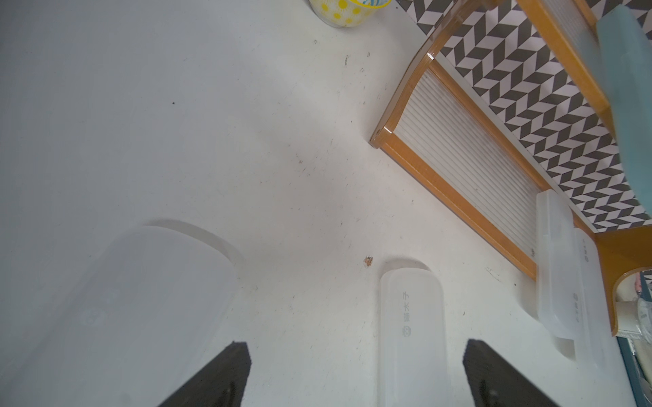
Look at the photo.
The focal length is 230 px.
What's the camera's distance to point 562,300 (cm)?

31.4 cm

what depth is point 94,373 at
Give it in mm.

135 mm

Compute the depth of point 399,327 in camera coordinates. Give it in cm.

23.6 cm

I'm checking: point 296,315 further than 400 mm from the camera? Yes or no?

No

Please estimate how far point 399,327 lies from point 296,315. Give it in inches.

4.3 in

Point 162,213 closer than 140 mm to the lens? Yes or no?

No

